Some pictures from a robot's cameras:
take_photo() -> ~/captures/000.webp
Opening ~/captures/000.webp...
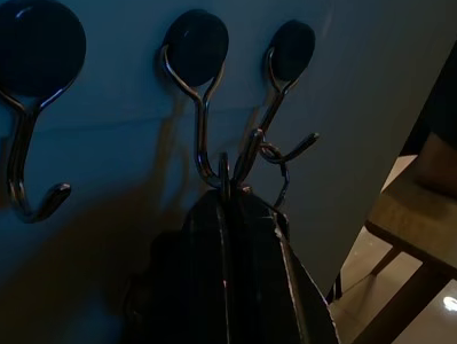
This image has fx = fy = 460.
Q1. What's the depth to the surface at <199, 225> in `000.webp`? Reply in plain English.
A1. The distance from the camera to the surface at <199, 225> in `000.webp` is 9 cm.

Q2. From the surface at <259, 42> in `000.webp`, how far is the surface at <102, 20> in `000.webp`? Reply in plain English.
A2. The direct distance between the surface at <259, 42> in `000.webp` and the surface at <102, 20> in `000.webp` works out to 6 cm.

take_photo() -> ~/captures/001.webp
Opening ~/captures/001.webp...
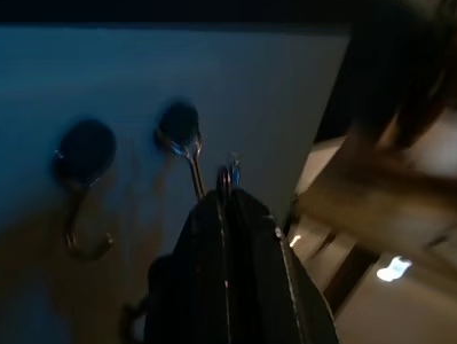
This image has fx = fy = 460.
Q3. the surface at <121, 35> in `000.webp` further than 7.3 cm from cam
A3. Yes

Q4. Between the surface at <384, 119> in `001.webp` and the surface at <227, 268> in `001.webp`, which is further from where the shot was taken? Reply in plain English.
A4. Between the surface at <227, 268> in `001.webp` and the surface at <384, 119> in `001.webp`, the object deeper in the scene is the surface at <384, 119> in `001.webp`.

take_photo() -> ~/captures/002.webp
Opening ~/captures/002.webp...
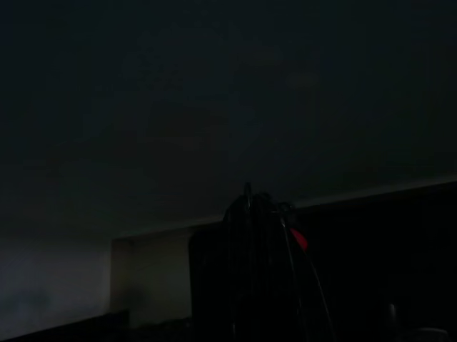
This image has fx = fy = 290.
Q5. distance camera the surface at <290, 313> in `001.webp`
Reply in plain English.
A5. The camera is separated from the surface at <290, 313> in `001.webp` by 7 cm.

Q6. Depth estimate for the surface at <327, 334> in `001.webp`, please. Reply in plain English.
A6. The surface at <327, 334> in `001.webp` sits 7 cm from the camera.

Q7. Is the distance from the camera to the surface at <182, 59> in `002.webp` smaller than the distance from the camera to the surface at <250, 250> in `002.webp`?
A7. No

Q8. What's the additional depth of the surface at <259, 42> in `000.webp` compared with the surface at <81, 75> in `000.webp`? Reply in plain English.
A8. How much farther the surface at <259, 42> in `000.webp` is than the surface at <81, 75> in `000.webp` from the camera: 4 cm.

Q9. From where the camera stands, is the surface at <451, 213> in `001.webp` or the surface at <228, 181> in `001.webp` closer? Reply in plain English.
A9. The surface at <451, 213> in `001.webp` and the surface at <228, 181> in `001.webp` differ in depth, and the closer of them is the surface at <228, 181> in `001.webp`.

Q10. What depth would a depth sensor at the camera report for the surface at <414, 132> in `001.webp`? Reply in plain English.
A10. The range from the camera to the surface at <414, 132> in `001.webp` is 95 cm.

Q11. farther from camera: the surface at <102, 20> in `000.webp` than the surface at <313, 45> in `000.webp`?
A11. No

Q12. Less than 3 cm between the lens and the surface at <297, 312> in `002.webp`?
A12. No

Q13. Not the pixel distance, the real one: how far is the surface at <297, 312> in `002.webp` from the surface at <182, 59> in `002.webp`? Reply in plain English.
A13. The segment joining the surface at <297, 312> in `002.webp` and the surface at <182, 59> in `002.webp` has a length of 15 cm.

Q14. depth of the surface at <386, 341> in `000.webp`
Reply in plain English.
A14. The range from the camera to the surface at <386, 341> in `000.webp` is 87 cm.

